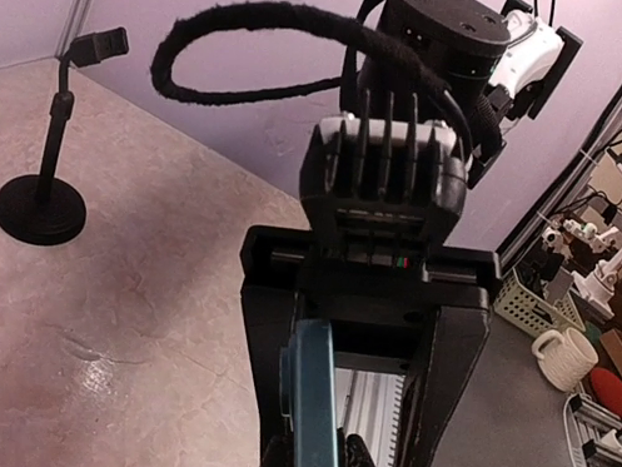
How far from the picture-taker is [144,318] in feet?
1.377

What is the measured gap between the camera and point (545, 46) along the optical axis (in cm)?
33.2

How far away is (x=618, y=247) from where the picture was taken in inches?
45.64

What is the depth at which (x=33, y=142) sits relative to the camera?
0.531 m

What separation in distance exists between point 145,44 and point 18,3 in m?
0.276

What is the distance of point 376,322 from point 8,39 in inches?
33.27

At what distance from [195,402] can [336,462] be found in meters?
0.333

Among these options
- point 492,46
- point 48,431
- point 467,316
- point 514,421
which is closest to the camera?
point 467,316

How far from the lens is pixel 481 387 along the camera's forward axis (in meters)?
0.605

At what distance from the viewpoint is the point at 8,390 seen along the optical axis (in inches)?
11.11

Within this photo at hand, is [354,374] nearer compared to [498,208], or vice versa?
[354,374]

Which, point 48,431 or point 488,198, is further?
point 488,198

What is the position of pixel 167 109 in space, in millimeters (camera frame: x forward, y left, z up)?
(833, 288, 248)

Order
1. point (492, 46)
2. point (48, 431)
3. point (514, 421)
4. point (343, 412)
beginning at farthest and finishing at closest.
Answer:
1. point (514, 421)
2. point (343, 412)
3. point (48, 431)
4. point (492, 46)

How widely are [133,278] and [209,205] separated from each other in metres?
0.210

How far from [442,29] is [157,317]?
15.09 inches

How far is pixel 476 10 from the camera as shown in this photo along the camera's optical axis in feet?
0.568

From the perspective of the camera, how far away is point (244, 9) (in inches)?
3.65

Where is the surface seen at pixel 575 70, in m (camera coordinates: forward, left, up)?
(0.653, -0.469, 0.289)

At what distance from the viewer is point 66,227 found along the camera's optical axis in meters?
0.437

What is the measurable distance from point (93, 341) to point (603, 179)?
84.8cm

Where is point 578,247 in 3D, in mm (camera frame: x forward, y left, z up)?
(1229, -850, -43)

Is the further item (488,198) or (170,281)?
(488,198)
